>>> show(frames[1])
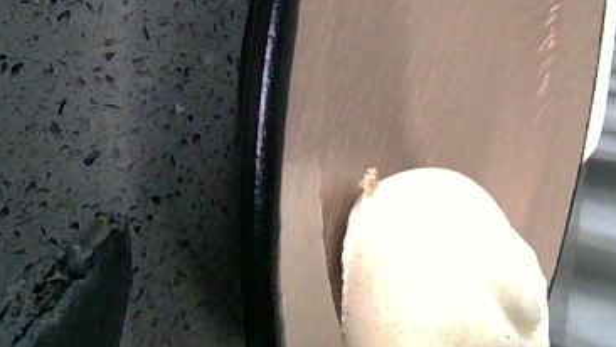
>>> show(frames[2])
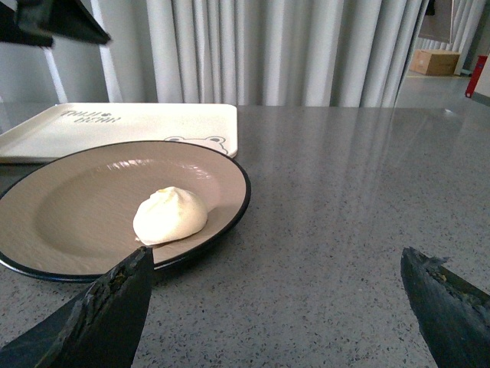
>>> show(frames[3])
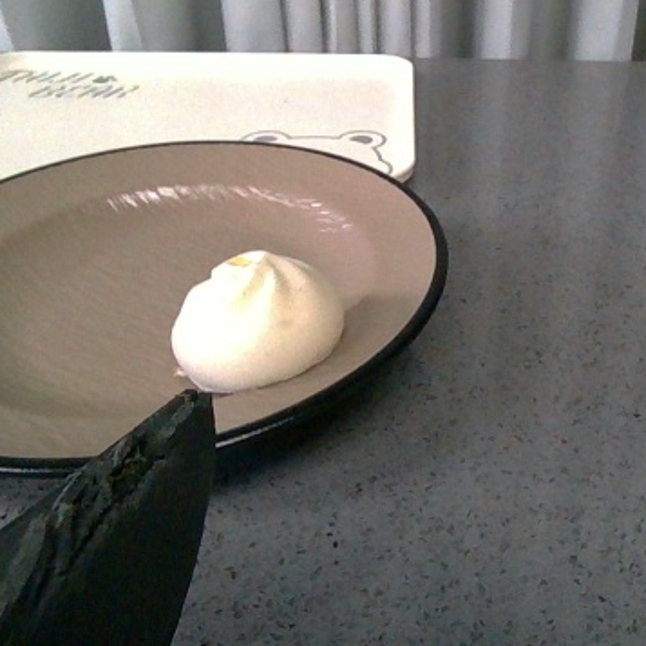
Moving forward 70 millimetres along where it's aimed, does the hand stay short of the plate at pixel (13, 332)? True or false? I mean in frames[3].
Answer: true
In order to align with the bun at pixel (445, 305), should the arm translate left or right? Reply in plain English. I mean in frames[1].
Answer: From what I can see, right.
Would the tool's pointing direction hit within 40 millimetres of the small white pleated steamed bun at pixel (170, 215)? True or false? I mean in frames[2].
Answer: false
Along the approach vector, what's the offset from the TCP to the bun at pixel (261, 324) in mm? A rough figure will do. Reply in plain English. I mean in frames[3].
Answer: Estimated 111 millimetres.
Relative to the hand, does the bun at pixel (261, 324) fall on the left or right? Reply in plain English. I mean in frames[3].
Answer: Confirmed: left.
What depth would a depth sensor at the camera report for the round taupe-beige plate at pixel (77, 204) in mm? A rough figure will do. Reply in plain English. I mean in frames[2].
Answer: Around 303 millimetres.
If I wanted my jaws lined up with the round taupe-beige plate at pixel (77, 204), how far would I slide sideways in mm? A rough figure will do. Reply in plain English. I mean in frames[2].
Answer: It comes to 176 millimetres left.
